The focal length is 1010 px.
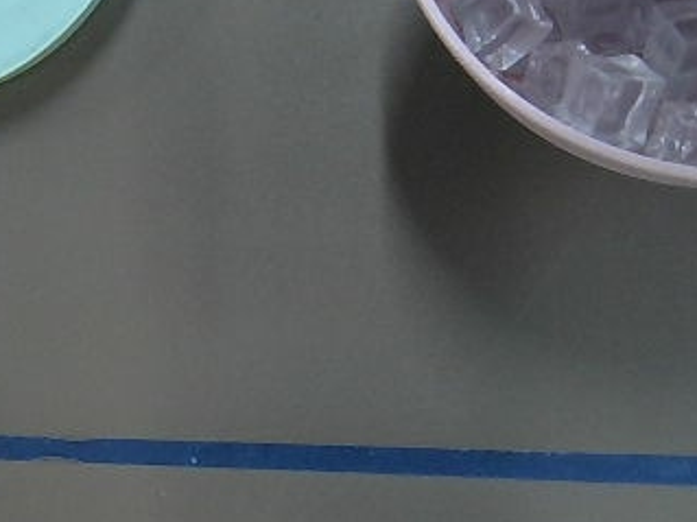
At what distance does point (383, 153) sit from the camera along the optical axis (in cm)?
38.3

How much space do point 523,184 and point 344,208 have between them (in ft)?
0.21

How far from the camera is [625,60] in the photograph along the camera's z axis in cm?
32.8

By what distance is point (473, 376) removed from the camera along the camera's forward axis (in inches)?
14.45

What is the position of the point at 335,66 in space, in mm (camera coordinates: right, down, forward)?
(-6, -73, 390)

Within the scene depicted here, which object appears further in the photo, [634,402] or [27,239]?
[27,239]

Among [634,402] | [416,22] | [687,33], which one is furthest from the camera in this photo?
[416,22]

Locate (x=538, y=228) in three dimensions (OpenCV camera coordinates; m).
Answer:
(0.067, -0.011, 0.372)

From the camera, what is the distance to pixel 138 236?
15.37 inches

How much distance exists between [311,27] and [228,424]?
15.4 cm

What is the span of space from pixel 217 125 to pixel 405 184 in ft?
0.25

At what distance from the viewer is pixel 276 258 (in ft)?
1.25

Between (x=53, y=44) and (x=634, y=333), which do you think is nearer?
(x=634, y=333)

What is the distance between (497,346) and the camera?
0.37m

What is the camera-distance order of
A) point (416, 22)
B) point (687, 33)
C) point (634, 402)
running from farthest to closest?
point (416, 22)
point (634, 402)
point (687, 33)

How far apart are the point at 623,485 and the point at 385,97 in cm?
16.3

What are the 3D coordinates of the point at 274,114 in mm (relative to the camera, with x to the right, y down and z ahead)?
(-29, -56, 391)

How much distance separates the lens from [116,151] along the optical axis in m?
0.40

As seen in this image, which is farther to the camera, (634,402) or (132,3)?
(132,3)

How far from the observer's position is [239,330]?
380mm

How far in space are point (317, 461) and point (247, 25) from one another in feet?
0.56

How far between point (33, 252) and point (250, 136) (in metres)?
0.10

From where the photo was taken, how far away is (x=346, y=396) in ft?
1.22
